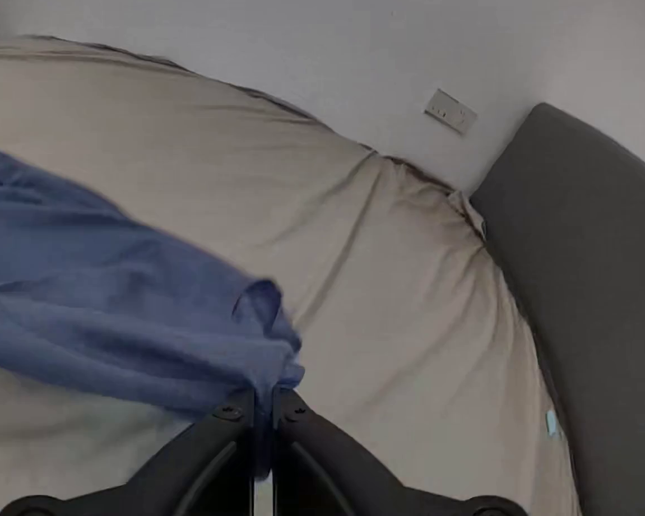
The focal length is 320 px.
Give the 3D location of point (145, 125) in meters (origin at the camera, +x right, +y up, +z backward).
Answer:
(-0.339, 0.268, -0.528)

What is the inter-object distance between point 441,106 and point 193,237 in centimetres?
95.5

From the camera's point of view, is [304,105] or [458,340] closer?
[458,340]

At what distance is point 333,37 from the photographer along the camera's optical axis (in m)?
0.847

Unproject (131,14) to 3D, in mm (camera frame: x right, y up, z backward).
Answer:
(-602, 852, -742)

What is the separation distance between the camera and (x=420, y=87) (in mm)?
938

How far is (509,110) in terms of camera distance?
95.0 centimetres

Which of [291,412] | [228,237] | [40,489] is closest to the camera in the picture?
[291,412]

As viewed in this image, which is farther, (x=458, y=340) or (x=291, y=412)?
(x=458, y=340)

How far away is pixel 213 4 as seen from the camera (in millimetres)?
760

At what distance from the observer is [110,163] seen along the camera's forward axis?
0.405 m

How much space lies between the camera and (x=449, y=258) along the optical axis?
0.711 meters

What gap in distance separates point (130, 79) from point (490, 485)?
1.137 m

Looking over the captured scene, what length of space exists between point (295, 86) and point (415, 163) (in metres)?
0.498

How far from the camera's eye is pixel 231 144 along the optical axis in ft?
2.021

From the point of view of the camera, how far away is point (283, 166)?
648 millimetres

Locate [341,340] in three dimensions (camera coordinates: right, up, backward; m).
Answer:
(0.025, -0.102, -0.386)

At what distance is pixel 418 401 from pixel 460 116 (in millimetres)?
972

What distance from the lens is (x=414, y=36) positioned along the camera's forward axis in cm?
83.1

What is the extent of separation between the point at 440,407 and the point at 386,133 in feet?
2.993

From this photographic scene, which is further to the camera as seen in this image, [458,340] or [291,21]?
[291,21]

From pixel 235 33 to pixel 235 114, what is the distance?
34.9 centimetres

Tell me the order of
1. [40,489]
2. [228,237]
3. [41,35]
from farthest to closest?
[41,35]
[228,237]
[40,489]
